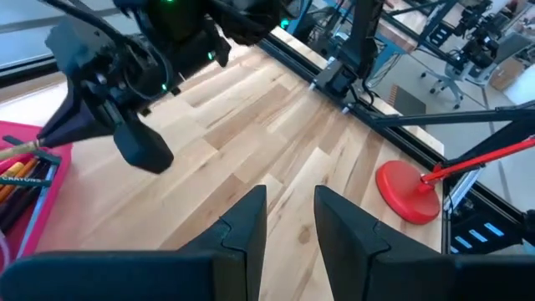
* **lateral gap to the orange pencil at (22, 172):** Left 29.6 centimeters.
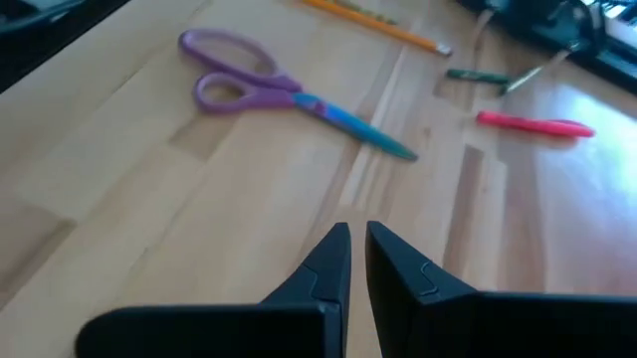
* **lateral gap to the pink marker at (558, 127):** Right 23.3 centimeters.
